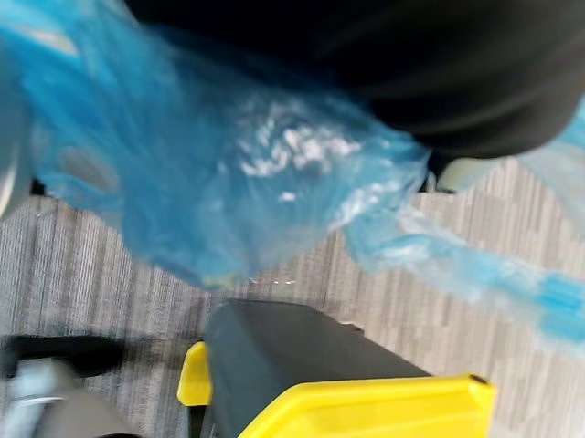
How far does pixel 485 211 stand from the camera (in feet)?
3.308

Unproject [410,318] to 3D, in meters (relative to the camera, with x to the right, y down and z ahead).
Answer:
(0.345, 0.287, 0.873)

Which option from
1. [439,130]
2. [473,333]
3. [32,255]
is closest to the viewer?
[439,130]

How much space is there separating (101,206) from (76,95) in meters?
0.027

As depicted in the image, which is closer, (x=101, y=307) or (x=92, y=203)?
(x=92, y=203)

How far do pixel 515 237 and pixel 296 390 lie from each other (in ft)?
3.996

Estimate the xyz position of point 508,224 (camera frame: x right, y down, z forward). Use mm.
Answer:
(803, -6, 1079)

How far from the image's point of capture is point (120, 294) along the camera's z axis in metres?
0.520

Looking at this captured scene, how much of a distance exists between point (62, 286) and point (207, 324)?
0.261 m

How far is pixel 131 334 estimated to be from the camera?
1.747ft

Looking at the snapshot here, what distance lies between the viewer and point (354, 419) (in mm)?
236

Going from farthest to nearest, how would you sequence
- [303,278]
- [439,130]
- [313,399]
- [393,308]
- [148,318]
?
[393,308] > [303,278] > [148,318] > [313,399] > [439,130]

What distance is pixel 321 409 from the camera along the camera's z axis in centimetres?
23.3

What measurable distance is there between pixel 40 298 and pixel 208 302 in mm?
276

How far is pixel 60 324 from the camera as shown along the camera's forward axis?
0.485m

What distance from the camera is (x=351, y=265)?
2.473ft

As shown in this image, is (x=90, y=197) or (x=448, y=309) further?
(x=448, y=309)

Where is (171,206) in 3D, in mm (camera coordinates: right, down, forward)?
(-32, -5, 70)

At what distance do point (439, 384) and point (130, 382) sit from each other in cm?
55.0

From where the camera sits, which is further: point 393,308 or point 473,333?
point 473,333

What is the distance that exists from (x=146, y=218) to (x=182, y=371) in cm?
57.9

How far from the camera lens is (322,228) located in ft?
0.251

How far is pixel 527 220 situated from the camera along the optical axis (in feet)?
3.732
